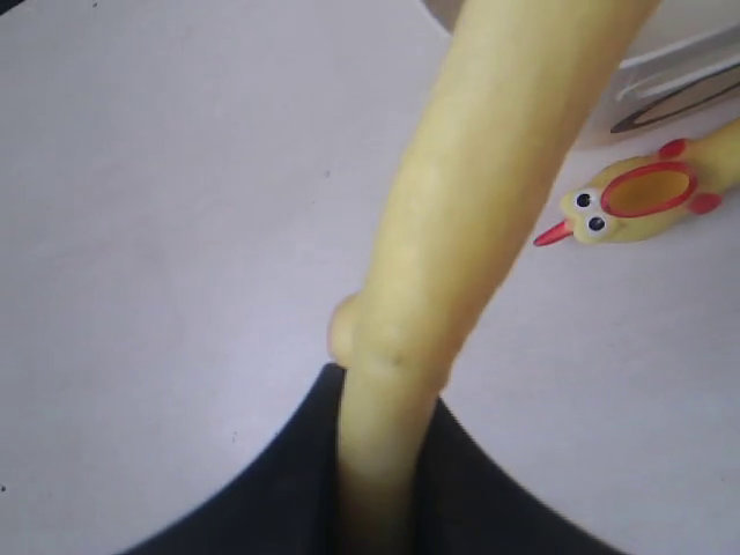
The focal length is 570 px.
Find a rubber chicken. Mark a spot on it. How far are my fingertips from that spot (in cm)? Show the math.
Where the fingertips would meet: at (376, 402), depth ~ 12.0 cm
Rubber chicken: at (638, 197), depth ~ 23.3 cm
Forward = object depth - fingertip depth = 23.3 - 12.0 = 11.3 cm
Right of the fingertips ~ 10.8 cm
Down from the fingertips ~ -5.4 cm
Straight-line distance = sqrt(forward**2 + right**2 + down**2) = sqrt(11.3**2 + 10.8**2 + (-5.4)**2) = 16.5 cm
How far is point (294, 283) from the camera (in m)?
0.339
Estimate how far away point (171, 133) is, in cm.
37.6
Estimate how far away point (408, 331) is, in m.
0.078
